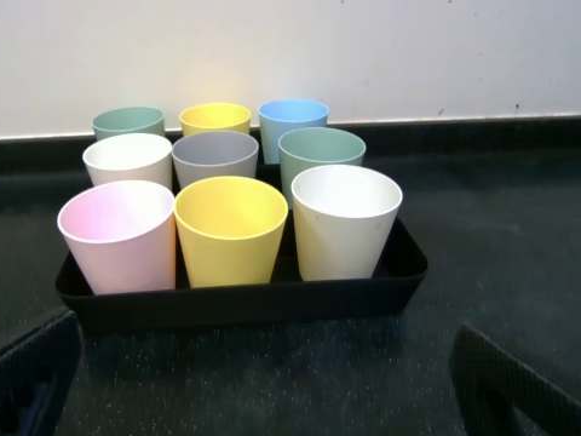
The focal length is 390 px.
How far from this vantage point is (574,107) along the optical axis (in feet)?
1.880

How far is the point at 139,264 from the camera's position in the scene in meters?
0.250

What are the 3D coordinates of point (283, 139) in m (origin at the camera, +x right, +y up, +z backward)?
(-0.008, 0.077, -0.393)

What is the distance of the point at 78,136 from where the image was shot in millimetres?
473

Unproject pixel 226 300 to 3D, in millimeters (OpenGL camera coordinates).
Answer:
(-46, -59, -274)

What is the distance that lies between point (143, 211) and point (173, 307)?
0.077m

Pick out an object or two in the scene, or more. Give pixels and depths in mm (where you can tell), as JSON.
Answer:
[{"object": "pale green cup", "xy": [128, 121]}, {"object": "black tray", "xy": [228, 308], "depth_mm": 279}, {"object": "pink cup", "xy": [118, 230]}, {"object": "blue cup", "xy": [292, 115]}, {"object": "grey cup", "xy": [214, 158]}, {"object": "back yellow cup", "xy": [214, 118]}]

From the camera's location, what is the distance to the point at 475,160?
57.0cm

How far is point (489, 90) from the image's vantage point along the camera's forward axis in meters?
0.535

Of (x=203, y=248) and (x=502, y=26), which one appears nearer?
(x=203, y=248)

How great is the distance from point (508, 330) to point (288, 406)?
180mm

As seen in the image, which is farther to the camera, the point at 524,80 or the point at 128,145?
the point at 524,80

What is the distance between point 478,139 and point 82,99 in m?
0.522

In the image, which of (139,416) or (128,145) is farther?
(128,145)

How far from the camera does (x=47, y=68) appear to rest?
43.2 cm

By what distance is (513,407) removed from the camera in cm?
7.1

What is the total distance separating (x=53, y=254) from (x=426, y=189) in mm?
426

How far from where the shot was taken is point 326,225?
0.280 meters
